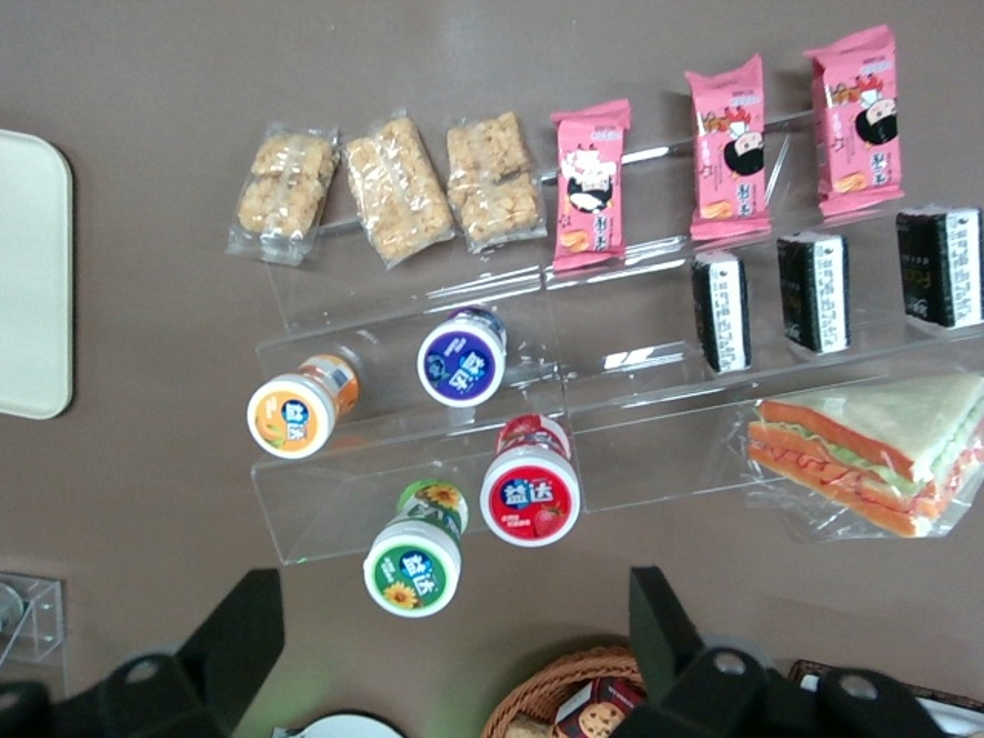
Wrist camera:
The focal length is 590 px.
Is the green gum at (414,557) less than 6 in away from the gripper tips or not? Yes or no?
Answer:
No
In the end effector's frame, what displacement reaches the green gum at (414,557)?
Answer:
1.5 in left, then 3.0 in down, then 6.9 in forward
